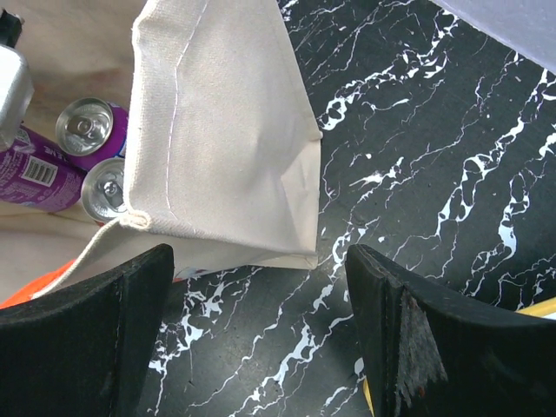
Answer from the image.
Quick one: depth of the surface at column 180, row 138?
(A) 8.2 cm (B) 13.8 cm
B
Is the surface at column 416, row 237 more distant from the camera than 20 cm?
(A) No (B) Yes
B
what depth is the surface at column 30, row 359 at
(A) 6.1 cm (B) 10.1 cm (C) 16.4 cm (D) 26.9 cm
A
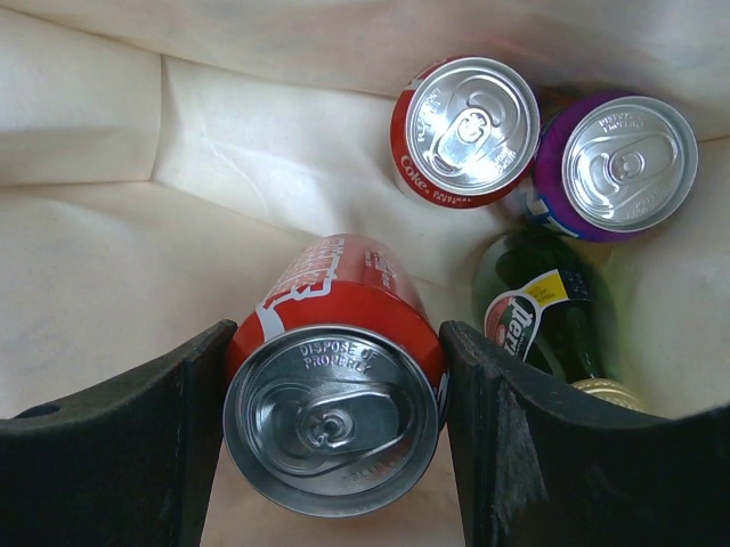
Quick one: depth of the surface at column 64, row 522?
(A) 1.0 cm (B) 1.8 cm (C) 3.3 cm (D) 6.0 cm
D
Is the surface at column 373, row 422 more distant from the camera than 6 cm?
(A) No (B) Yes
B
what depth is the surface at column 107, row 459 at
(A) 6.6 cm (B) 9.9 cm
A
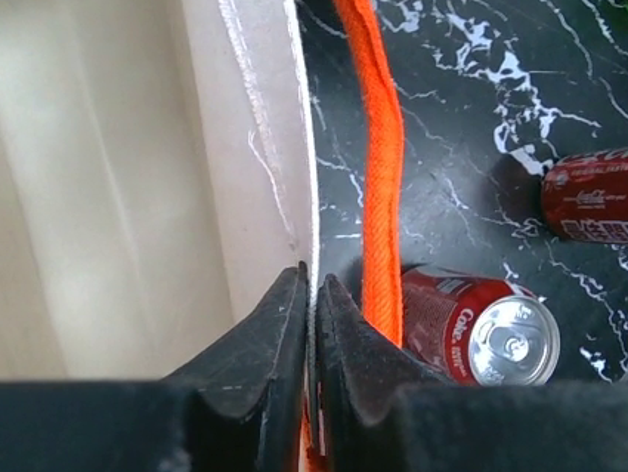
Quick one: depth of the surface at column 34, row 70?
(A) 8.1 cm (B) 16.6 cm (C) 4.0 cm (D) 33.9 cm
D
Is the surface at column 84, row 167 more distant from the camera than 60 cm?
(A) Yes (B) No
B
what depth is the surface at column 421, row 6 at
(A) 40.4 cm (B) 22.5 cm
A
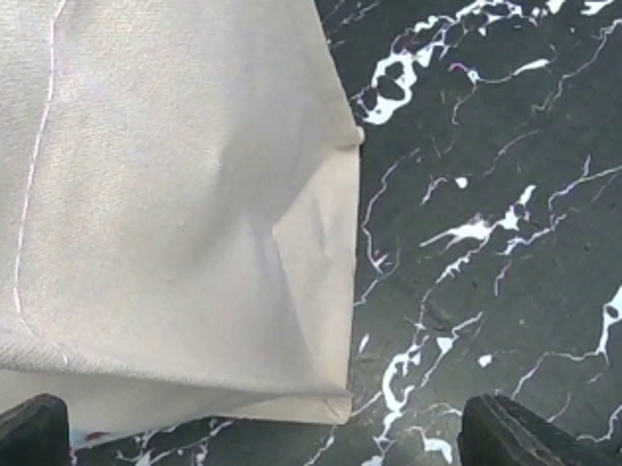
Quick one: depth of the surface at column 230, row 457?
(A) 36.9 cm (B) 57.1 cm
A
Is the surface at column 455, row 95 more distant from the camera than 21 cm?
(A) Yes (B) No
A
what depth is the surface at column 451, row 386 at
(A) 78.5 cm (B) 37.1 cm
B
